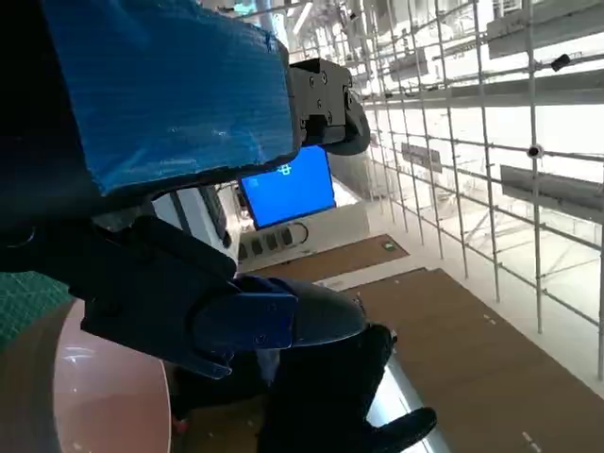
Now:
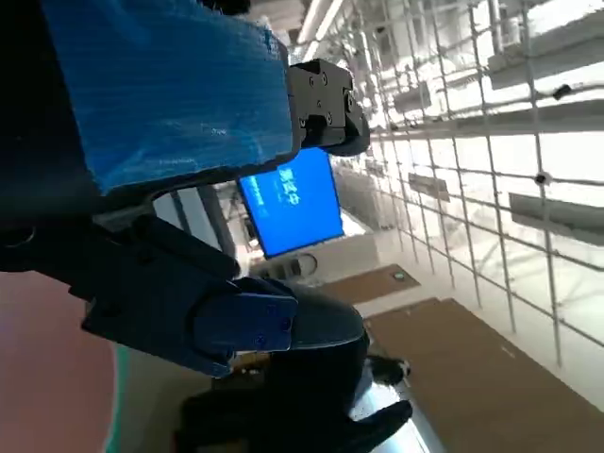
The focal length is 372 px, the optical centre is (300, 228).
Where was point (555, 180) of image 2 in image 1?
[547, 153]
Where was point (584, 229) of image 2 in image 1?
[572, 203]
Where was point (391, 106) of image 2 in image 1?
[386, 73]
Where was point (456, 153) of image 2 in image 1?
[450, 123]
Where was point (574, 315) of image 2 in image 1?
[556, 286]
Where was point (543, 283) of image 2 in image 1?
[529, 255]
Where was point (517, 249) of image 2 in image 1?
[506, 221]
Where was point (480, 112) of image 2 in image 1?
[477, 81]
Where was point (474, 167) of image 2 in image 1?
[467, 138]
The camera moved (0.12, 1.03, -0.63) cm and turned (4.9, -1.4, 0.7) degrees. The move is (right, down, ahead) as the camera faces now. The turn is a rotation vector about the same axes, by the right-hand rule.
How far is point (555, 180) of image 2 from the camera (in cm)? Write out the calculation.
Same point in image 1: (547, 153)
Lens distortion: small
Without the rotation = (547, 153) rotated by (-4.9, 1.4, -0.7) degrees = (556, 182)
Parallax in y = 182 − 180 = 2 px, too small to triangulate
Depth ≈ 272.8 cm
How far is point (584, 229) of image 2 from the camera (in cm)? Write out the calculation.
Same point in image 1: (572, 203)
Lens distortion: small
Without the rotation = (572, 203) rotated by (-4.9, 1.4, -0.7) degrees = (585, 231)
Parallax in y = 231 − 229 = 2 px, too small to triangulate
Depth ≈ 261.8 cm
